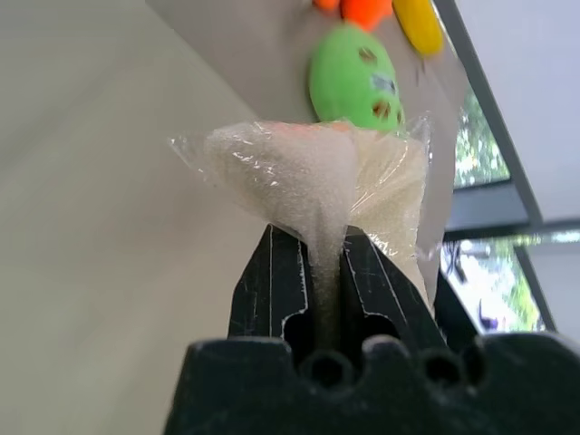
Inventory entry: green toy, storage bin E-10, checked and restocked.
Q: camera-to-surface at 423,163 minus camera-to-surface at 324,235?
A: 5.7cm.
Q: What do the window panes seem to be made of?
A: They seem to be made of glass.
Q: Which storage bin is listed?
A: Bin E-10
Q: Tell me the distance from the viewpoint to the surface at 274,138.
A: 8.9cm.
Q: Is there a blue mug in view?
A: No, there isn't.
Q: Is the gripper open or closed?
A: Closed on something
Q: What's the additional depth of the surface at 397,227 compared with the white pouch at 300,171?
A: 4.9cm.
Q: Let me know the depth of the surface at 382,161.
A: 12.6cm.
